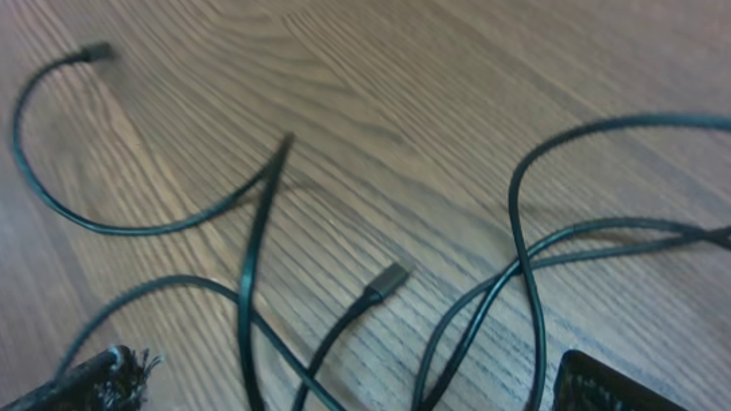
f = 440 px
Q: camera-to-pixel column 392, row 30 minus camera-to-pixel column 163, row 353?
A: Around 77 mm.
Q: Pick the nearer of pixel column 199, row 111 and pixel column 74, row 299.
A: Pixel column 74, row 299.
Q: depth from camera for pixel column 35, row 97
A: Around 310 mm.
Q: Estimate the distance from the camera to pixel column 504, row 3.
A: Around 299 mm.
Q: Depth estimate for pixel column 89, row 152, please.
A: Around 283 mm.
